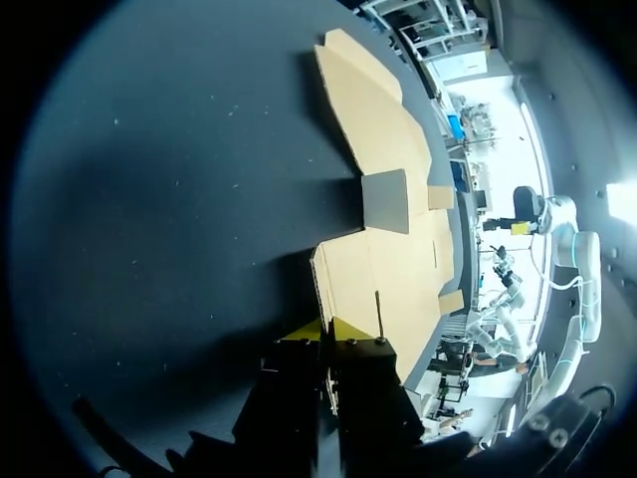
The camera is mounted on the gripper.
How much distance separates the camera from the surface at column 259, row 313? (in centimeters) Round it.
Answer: 9 centimeters
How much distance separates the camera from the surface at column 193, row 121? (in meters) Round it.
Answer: 0.06 meters
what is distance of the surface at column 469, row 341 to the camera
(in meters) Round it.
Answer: 1.49 meters
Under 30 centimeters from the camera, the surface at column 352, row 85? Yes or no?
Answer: yes
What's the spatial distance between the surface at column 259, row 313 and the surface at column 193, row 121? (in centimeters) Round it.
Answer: 9 centimeters
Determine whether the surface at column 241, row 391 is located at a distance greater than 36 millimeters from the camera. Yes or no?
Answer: yes
